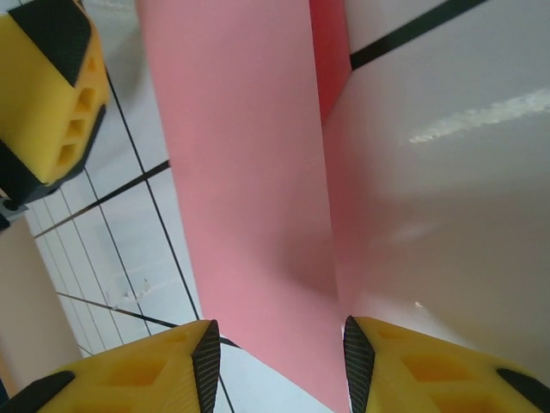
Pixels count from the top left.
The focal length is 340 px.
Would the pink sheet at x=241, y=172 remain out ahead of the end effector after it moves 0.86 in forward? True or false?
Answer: true
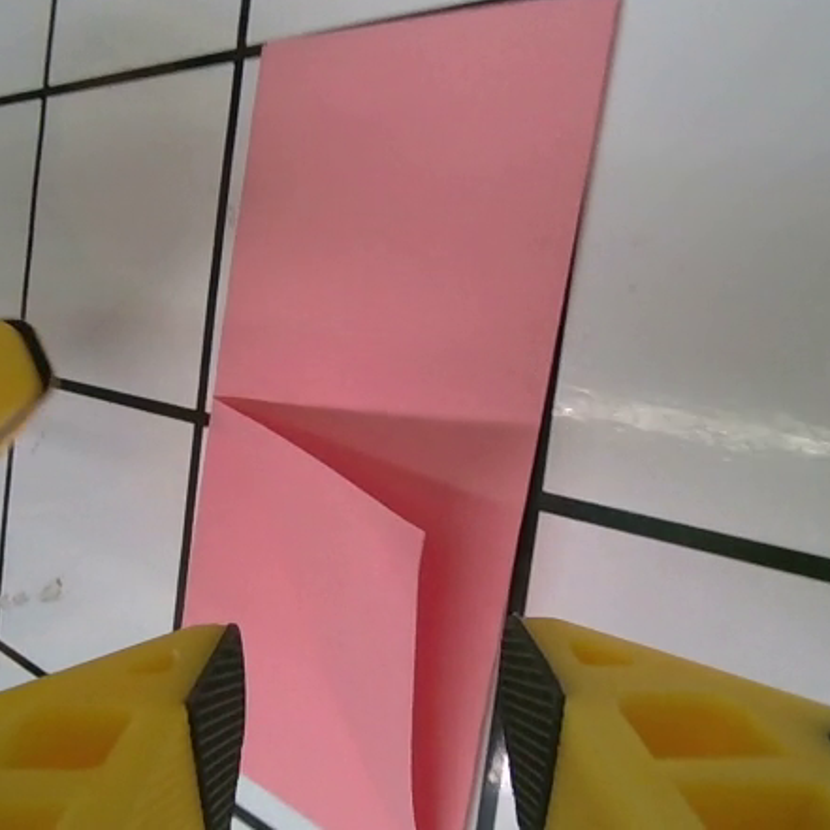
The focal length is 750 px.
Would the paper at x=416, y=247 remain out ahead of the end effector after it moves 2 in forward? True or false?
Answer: true
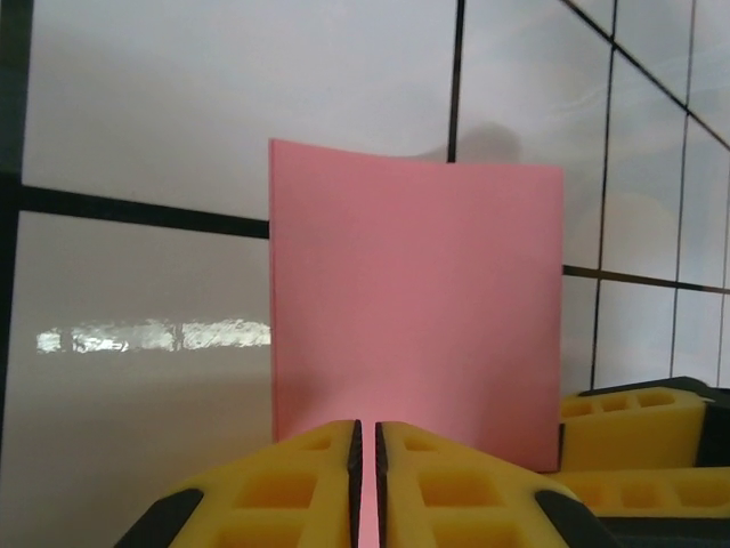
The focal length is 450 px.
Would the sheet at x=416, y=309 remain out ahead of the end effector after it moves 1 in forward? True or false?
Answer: true
